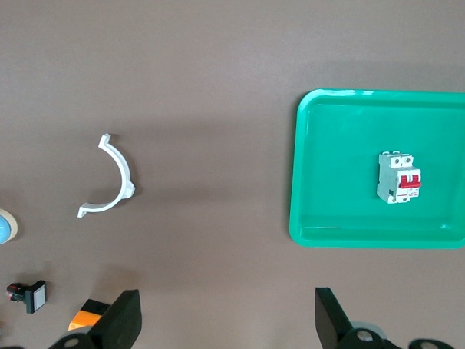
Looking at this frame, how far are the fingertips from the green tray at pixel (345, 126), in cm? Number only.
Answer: 39.9
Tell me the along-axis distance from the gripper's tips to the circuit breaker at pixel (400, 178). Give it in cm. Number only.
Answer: 28.5
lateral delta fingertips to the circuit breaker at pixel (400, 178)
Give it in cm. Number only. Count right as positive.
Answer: 24.3
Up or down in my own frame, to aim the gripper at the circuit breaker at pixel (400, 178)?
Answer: up
